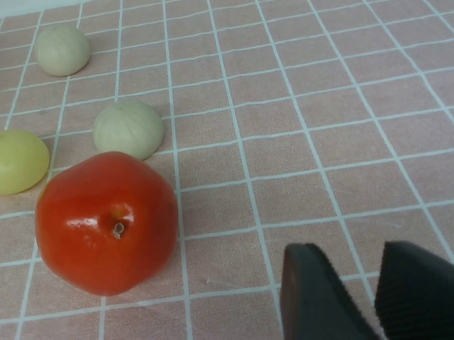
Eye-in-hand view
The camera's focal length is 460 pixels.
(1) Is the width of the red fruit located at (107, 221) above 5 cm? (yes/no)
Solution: yes
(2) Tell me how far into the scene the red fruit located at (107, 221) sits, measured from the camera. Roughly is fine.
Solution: 22 cm
